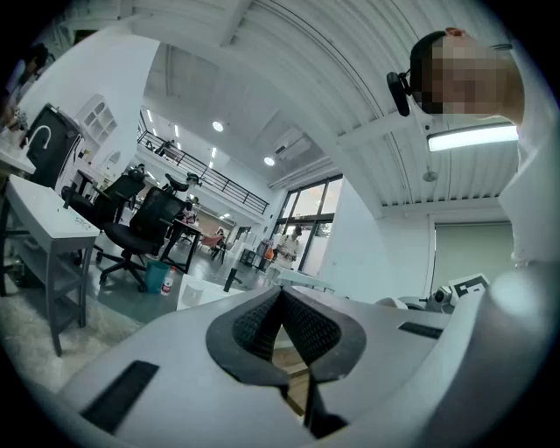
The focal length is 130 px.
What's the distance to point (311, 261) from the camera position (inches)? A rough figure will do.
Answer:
169 in
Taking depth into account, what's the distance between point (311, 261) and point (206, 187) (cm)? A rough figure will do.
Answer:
575 cm
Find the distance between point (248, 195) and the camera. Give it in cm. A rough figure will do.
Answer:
695 cm
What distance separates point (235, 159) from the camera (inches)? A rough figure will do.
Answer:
260 in
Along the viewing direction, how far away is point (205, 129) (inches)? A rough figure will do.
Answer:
205 in
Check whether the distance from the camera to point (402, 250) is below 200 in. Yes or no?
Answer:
Yes
